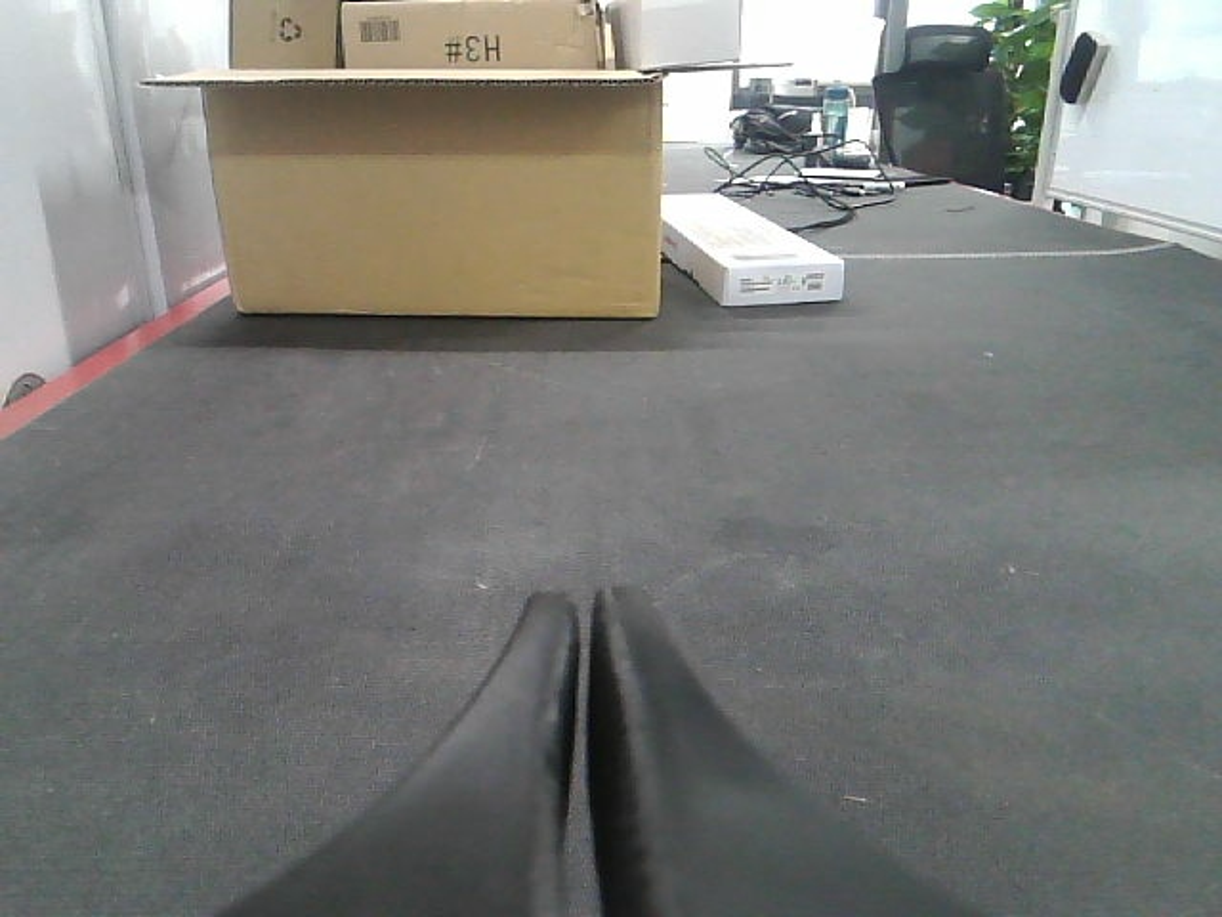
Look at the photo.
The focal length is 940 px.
I'd like the real length of the large cardboard box at pixel x=436, y=188, please.
(A) 43.6 cm
(B) 23.6 cm
(A)

Need the closer of the flat white box at pixel x=749, y=251 and the large cardboard box at pixel x=436, y=188 to the camera.
(A) the flat white box
(B) the large cardboard box
(B)

